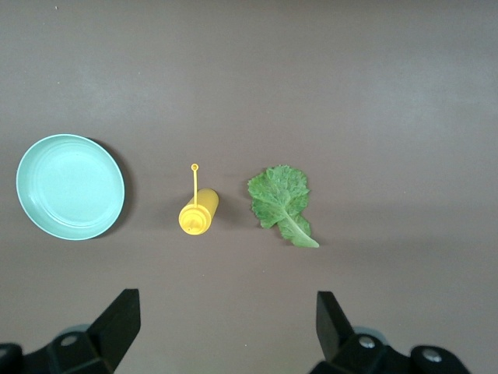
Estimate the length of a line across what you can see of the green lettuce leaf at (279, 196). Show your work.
Real size ≈ 13.9 cm
Edges: (275, 166), (286, 239)
Size in pixels = sqrt((286 - 275)^2 + (239 - 166)^2) = 74 px
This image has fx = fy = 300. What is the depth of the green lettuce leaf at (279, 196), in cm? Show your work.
Depth = focal length * real size / size in pixels = 300 * 13.9 / 74 = 56.4 cm
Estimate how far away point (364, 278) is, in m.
0.604
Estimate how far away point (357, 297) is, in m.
0.611
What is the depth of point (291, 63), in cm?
53.8
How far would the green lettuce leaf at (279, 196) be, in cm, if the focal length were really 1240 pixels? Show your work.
Depth = focal length * real size / size in pixels = 1240 * 13.9 / 74 = 232.9 cm
